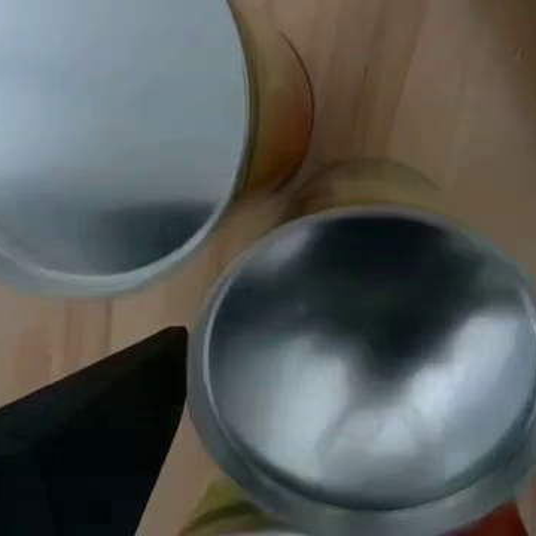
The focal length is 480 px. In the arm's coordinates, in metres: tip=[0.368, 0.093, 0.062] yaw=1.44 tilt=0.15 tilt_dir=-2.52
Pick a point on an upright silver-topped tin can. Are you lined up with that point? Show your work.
Upright silver-topped tin can: pixel (374, 365)
Where the gripper would land: (373, 356)
Offset right in the image: about 0.001 m
Offset up in the image: about 0.008 m
Image right, in the arm's axes = (cos(yaw), sin(yaw)) = (cos(1.44), sin(1.44)) = (0.130, 0.991)
Image up, in the arm's axes = (-sin(yaw), cos(yaw)) = (-0.991, 0.130)
Move = offset right * image right + offset up * image up = 0.001 * (0.130, 0.991) + 0.008 * (-0.991, 0.130) = (-0.008, 0.002) m
Goal = tip + move = (0.368, 0.093) + (-0.008, 0.002) = (0.360, 0.095) m
Distance to move = sqrt((-0.008)^2 + 0.002^2) = 0.008 m
Lined up (within 0.02 m)? 0.008 < 0.02, so yes
